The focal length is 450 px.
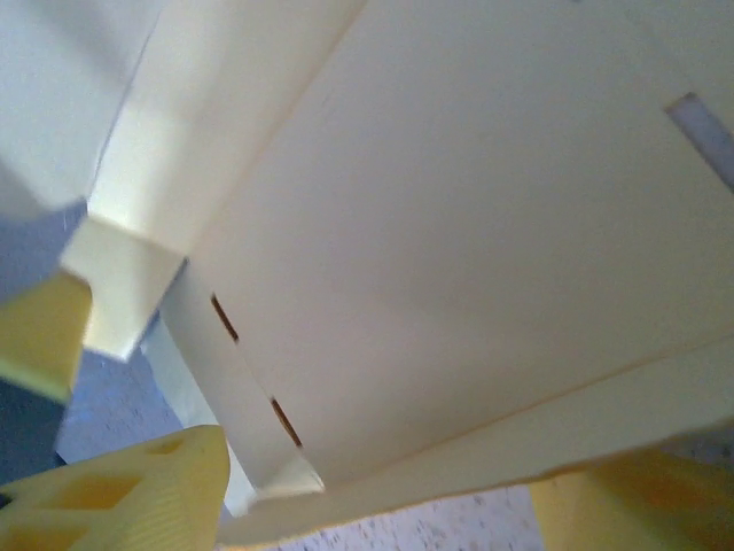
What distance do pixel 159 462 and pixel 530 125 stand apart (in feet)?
0.302

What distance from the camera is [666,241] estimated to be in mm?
78

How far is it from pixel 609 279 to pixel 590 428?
0.029 m

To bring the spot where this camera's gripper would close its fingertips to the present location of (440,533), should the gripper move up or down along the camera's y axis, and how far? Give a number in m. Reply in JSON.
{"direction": "down", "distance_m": 0.039}

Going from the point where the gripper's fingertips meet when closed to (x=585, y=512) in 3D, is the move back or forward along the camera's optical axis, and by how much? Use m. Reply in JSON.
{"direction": "back", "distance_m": 0.023}

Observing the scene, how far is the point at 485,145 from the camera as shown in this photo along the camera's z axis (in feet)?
0.312

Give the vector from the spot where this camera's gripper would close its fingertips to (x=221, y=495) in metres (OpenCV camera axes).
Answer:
(-0.032, 0.010, 0.000)

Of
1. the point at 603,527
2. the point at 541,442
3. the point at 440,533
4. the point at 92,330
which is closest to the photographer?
the point at 603,527

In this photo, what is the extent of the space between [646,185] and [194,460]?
3.69 inches

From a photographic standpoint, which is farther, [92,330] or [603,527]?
[92,330]

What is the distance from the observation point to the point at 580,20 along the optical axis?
0.079m

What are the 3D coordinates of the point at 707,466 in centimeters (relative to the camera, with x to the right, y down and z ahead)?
(5.4, 3.0, 7.0)

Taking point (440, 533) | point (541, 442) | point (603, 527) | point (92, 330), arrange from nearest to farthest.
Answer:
point (603, 527) < point (541, 442) < point (440, 533) < point (92, 330)

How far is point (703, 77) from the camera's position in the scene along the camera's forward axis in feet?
0.233

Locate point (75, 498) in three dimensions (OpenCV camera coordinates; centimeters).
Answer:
(-4.6, 3.4, 7.0)

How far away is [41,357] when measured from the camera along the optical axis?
0.447 feet

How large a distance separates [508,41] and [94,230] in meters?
0.146

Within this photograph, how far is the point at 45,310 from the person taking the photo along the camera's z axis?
14.4 centimetres

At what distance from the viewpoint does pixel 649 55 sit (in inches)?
2.94

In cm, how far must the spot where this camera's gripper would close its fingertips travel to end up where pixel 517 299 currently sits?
4.4

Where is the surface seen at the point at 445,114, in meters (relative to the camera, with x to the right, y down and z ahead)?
(0.017, -0.037, 0.100)

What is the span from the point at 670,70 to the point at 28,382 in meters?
0.174

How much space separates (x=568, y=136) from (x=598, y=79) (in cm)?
1.0

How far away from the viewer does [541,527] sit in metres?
0.087

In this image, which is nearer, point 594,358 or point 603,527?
point 603,527

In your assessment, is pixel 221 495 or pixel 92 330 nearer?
pixel 221 495

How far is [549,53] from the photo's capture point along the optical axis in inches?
3.30
